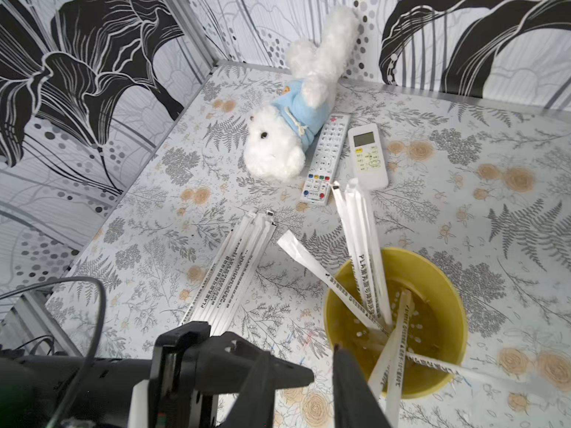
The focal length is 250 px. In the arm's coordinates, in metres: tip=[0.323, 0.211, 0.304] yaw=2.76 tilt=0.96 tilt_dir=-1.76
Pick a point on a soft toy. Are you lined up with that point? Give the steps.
Soft toy: at (286, 122)
Going straight down, the gripper lands at: (360, 360)
Offset right in the picture ≈ -0.084 m
Offset up in the picture ≈ 0.336 m
Picture right, in the arm's axes = (cos(yaw), sin(yaw)) = (cos(2.76), sin(2.76)) = (-0.928, 0.372)
Picture up, in the arm's axes = (-sin(yaw), cos(yaw)) = (-0.372, -0.928)
Move = offset right · picture right + offset up · picture up = -0.084 · (-0.928, 0.372) + 0.336 · (-0.372, -0.928) = (-0.047, -0.343) m
Target = tip + move = (0.323, 0.211) + (-0.047, -0.343) = (0.276, -0.132) m
Length of the move = √((-0.047)² + (-0.343)²) = 0.346 m
Lined up (within 0.02 m)? 0.346 ≥ 0.02, so no
